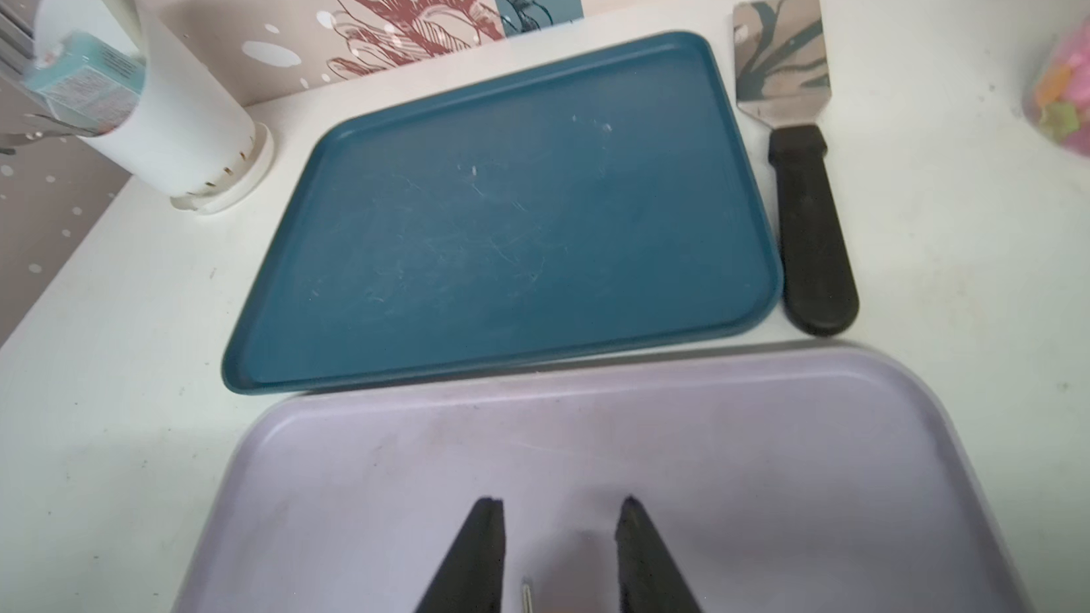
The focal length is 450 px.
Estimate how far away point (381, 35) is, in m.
0.496
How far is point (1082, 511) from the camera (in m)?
0.169
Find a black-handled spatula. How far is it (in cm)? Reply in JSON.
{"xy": [779, 34], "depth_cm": 34.7}
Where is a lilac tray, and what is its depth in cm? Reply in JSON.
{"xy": [792, 464], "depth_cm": 20.1}
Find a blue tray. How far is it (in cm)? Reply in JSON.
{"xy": [533, 216], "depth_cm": 32.2}
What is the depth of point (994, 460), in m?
0.183
